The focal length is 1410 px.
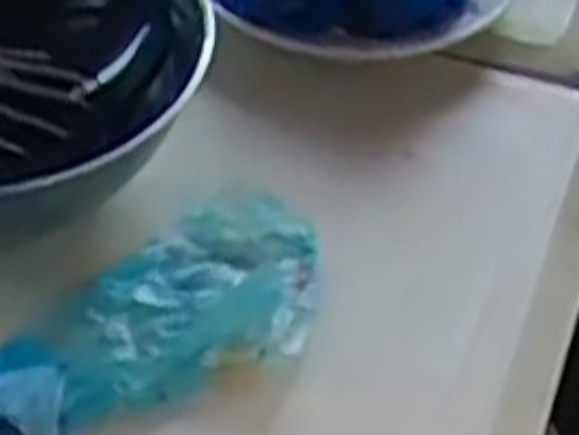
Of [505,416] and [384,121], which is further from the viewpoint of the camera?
[384,121]

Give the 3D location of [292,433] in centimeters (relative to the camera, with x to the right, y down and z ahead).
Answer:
(0.1, 10.0, 65.3)

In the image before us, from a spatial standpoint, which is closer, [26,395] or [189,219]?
[26,395]

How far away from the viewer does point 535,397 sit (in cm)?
67.1

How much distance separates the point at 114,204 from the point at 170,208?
0.039 metres

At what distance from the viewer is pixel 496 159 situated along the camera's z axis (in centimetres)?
77.6

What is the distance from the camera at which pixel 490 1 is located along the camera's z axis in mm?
851

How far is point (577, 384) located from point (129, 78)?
0.514 metres

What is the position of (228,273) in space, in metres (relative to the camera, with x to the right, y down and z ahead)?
(-0.032, 0.029, 0.724)

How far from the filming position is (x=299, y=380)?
0.666 meters

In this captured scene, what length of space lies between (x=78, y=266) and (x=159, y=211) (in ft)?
0.216

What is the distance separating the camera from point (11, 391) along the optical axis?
62.7cm

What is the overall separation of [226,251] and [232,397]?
0.100m

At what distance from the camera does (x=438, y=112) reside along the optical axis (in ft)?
2.555

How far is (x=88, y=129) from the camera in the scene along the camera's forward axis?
72.0 cm

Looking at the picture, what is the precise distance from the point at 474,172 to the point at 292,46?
0.123 m

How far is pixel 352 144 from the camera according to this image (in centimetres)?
80.6

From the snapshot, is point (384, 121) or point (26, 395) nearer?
point (26, 395)

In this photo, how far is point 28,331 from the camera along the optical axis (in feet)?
2.253

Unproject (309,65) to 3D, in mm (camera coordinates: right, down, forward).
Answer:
(11, -84, 779)

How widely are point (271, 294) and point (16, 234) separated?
129 millimetres
